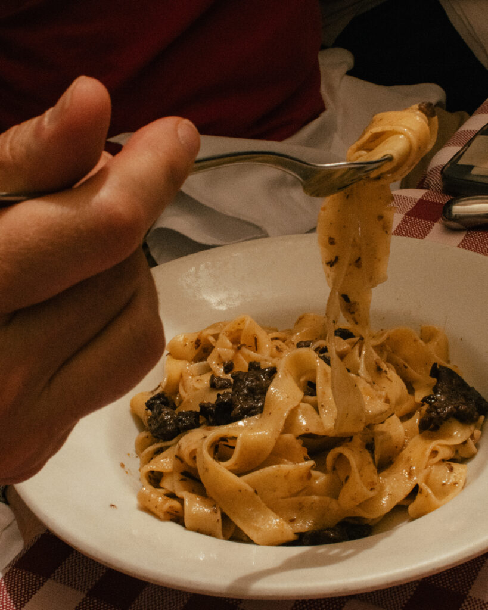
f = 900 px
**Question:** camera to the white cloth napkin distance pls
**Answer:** approx. 66.5cm

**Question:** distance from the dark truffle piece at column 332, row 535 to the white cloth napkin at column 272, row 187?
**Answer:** approx. 32.2cm

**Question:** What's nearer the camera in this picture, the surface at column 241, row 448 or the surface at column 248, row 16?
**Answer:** the surface at column 241, row 448

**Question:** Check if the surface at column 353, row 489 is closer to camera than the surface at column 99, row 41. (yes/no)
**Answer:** yes

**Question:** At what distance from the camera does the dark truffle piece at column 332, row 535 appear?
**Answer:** approx. 40.7cm

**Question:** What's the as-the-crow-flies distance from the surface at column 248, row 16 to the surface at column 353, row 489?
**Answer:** approx. 41.9cm

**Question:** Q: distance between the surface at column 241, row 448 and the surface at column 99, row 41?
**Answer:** approx. 35.5cm

